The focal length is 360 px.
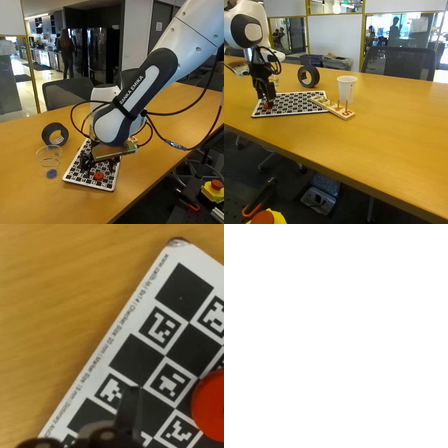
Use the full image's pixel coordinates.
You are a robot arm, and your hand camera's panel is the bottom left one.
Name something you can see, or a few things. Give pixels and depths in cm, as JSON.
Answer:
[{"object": "checkered board", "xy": [197, 343], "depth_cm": 17.2}]

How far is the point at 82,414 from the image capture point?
0.618ft

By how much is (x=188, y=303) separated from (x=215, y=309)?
13mm

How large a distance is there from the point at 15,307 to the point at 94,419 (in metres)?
0.07

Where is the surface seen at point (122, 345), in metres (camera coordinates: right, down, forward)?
(0.006, 0.005, 0.177)

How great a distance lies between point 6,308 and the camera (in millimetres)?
184

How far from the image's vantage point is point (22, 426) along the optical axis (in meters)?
0.20

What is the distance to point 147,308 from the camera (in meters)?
0.17

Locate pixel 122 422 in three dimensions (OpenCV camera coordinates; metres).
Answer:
(0.004, 0.030, 0.125)

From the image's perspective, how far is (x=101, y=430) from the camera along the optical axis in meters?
0.12

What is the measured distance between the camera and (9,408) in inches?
7.80

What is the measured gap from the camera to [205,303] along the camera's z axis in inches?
6.57

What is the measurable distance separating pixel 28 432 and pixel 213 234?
0.457 ft

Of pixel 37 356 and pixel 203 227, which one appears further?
pixel 37 356

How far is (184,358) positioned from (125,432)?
6.4cm

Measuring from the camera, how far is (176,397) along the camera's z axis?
179 mm

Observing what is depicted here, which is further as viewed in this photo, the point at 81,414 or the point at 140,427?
the point at 81,414
